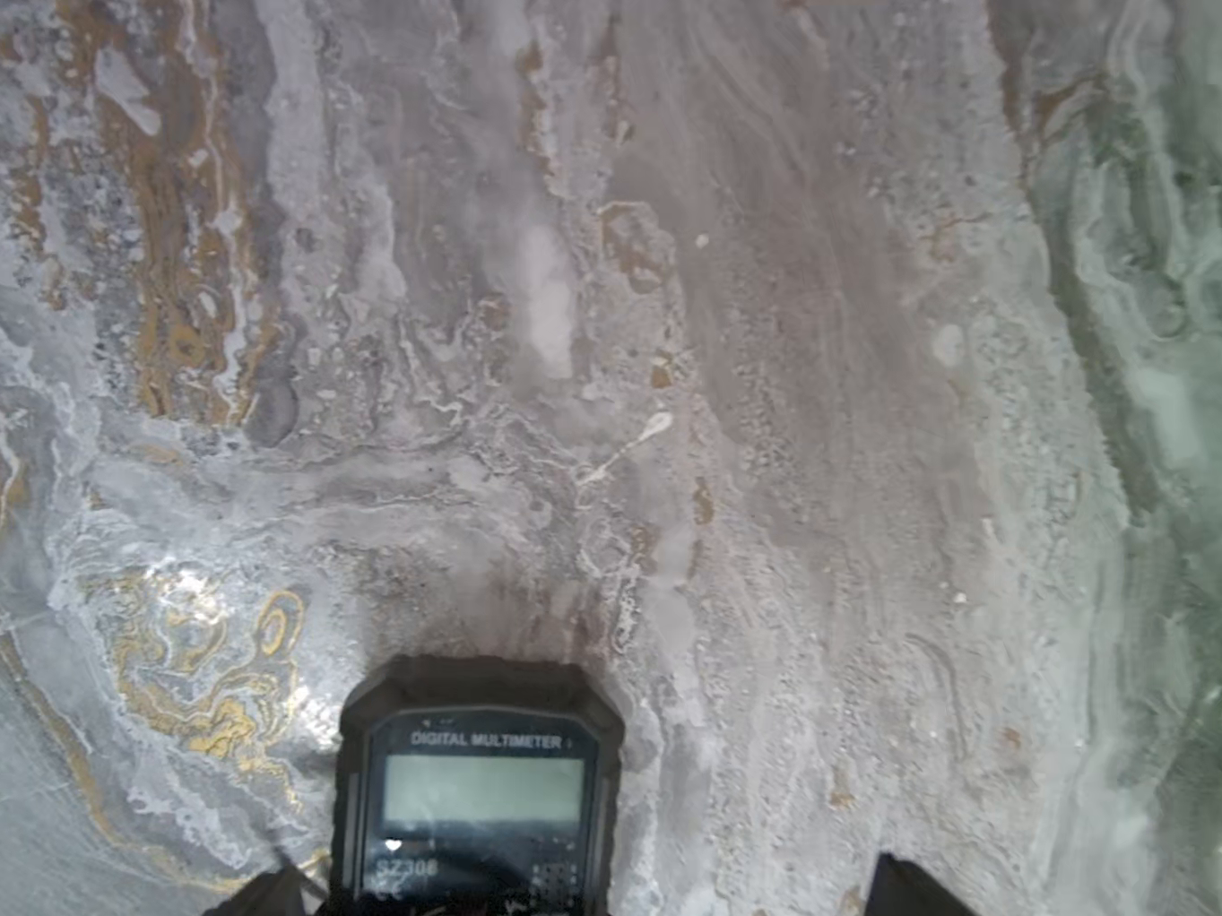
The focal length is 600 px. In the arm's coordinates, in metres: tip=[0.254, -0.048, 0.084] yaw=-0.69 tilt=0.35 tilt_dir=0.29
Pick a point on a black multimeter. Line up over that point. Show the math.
Black multimeter: at (478, 754)
Where the gripper would land: (547, 748)
Gap right in the image ~ -0.016 m
Gap up in the image ~ 0.000 m
Image right, in the arm's axes = (cos(yaw), sin(yaw)) = (cos(-0.69), sin(-0.69)) = (0.771, -0.637)
Image up, in the arm's axes = (-sin(yaw), cos(yaw)) = (0.637, 0.771)
Move = gap right * image right + gap up * image up = -0.016 * (0.771, -0.637) + 0.000 * (0.637, 0.771) = (-0.012, 0.010) m
Target = tip + move = (0.254, -0.048) + (-0.012, 0.010) = (0.242, -0.038) m
Length of the move = sqrt((-0.012)**2 + 0.010**2) = 0.016 m
Lined up already (within 0.02 m)? 0.016 < 0.02, so yes
